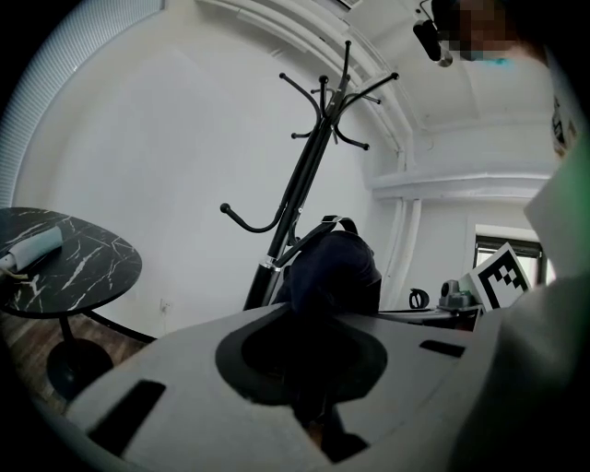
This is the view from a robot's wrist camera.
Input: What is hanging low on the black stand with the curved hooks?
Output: A dark bag or piece of fabric
Input: How far back from the lens is the coat rack located at (304, 184)? Tell me briefly.
Output: Somewhere near 281 mm.
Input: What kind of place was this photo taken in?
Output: An indoor room with white walls
Input: If you measured from the camera, how much farther would point (306, 208) be than point (329, 110)? Tell me briefly.
Output: 776 mm farther.
Input: Give the depth of point (274, 230) relative to the camera. Tell me briefly.
Output: Roughly 952 mm.
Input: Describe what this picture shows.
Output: A tilted wide-angle view of a white-walled room with a black stand with curved hooks, a round dark marbled table on the left, and a pale surface with black patches in the foreground.
